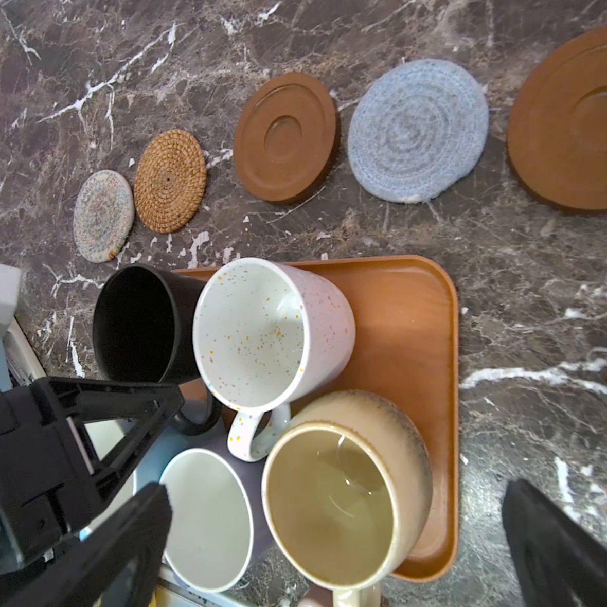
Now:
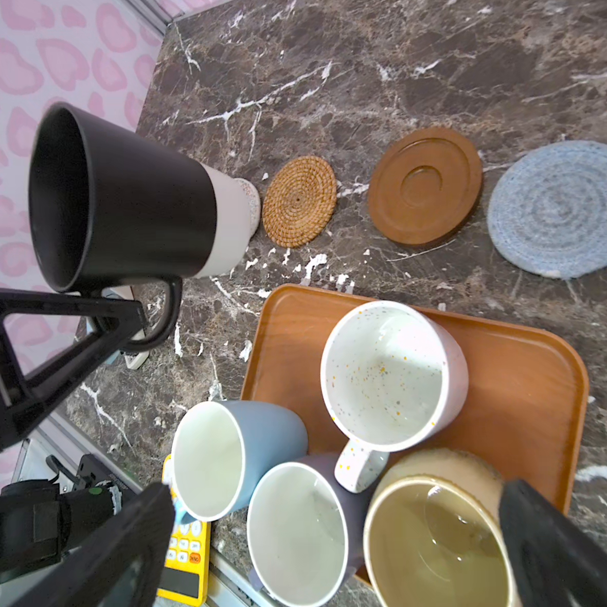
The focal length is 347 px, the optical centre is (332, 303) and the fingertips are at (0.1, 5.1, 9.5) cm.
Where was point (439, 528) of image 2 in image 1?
[354, 471]
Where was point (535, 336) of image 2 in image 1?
[407, 262]
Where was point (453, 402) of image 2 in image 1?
[335, 345]
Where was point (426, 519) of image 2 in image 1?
[340, 466]
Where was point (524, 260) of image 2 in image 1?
[387, 191]
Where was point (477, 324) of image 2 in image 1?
[355, 265]
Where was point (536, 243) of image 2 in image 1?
[394, 172]
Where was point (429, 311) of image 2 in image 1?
[308, 263]
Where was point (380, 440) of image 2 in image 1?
[263, 402]
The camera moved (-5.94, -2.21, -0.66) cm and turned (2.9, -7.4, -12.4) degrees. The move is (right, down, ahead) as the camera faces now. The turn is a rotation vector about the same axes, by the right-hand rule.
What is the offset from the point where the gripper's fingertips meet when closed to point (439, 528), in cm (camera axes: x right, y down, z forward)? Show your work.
In image 1: (354, 471)
Lens distortion: small
With the camera's turn undone = (354, 471) rotated by (-2.9, 7.4, 12.4) degrees = (360, 501)
Shift in x = 360 - 439 = -79 px
Pixels from centre = 360 - 332 = 28 px
Depth = (focal length * move right - pixels from centre * move ahead) / shift = (347 * (-5.94) - 28 * (-0.66)) / (-79) = (-2061.18 - (-18.48)) / (-79) = -2042.7 / (-79) = 25.9 cm
Right of the camera ≈ 8.0 cm
Down from the camera ≈ 15.7 cm
Offset = (right, down, depth) - fingertips = (8.0, 15.7, 25.9) - (0.1, 5.1, 9.5) = (7.9, 10.6, 16.4) cm
Between the fingers? no
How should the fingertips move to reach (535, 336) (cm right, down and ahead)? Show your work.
In image 1: (407, 262)
Lens distortion: small
With the camera's turn undone = (407, 262) rotated by (-2.9, 7.4, 12.4) degrees = (460, 301)
Shift in x = 460 - 535 = -75 px
Pixels from centre = 460 - 332 = 128 px
Depth = (focal length * move right - pixels from centre * move ahead) / shift = (347 * (-5.94) - 128 * (-0.66)) / (-75) = (-2061.18 - (-84.48)) / (-75) = -1976.7 / (-75) = 26.4 cm
Right of the camera ≈ 15.5 cm
Down from the camera ≈ 2.3 cm
Offset = (right, down, depth) - fingertips = (15.5, 2.3, 26.4) - (0.1, 5.1, 9.5) = (15.4, -2.8, 16.9) cm
Between the fingers? no
